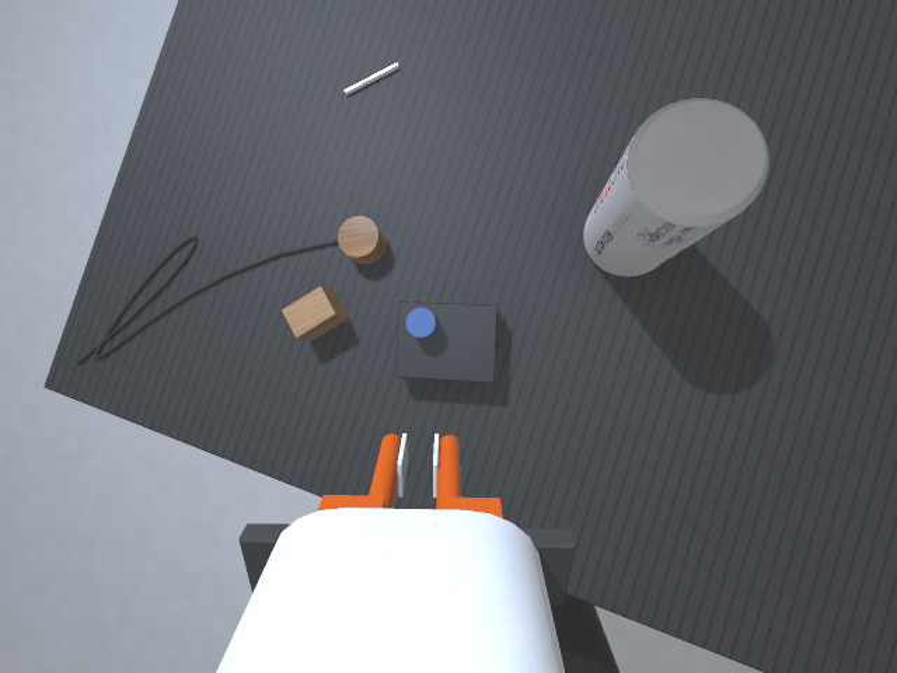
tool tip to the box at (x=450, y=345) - 5.9 inches
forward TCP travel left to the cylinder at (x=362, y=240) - 7.8 inches
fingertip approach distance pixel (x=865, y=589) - 2.4 inches
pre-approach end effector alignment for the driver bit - left 2.3 inches, then up 6.7 inches
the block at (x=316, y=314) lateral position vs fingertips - left 3.7 inches
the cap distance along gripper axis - 5.6 inches
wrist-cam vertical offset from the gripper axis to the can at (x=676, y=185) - up 3.7 inches
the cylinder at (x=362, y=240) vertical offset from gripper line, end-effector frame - up 1.8 inches
